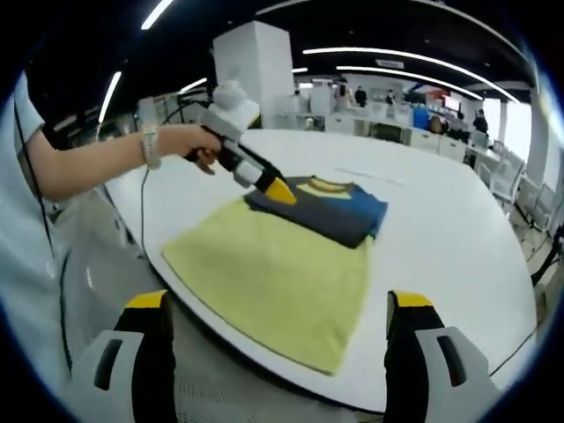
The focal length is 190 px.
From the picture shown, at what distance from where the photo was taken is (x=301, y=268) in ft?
0.93

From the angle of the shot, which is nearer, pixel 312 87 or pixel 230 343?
pixel 230 343

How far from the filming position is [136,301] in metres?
0.07

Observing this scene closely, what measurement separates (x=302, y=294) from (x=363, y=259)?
11.9cm

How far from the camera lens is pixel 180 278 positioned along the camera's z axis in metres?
0.28

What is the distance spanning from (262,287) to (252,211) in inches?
8.08

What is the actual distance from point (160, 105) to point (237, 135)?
269.45 inches

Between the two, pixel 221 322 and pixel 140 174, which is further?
pixel 140 174

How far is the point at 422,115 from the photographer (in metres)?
1.56

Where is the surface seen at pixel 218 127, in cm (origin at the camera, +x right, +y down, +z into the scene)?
(-8.2, -11.4, 22.6)

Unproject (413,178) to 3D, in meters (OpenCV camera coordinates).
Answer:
(0.471, -0.116, 0.521)

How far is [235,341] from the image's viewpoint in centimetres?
19.0

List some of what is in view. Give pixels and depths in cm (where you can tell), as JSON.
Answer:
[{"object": "white counter", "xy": [441, 237]}, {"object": "yellow template", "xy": [273, 277], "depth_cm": 27.5}]

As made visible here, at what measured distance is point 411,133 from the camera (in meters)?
1.68

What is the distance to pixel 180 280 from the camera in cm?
27.4

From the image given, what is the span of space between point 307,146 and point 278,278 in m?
0.73

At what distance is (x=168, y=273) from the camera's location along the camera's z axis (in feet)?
0.94

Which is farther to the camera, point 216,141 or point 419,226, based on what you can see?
point 419,226
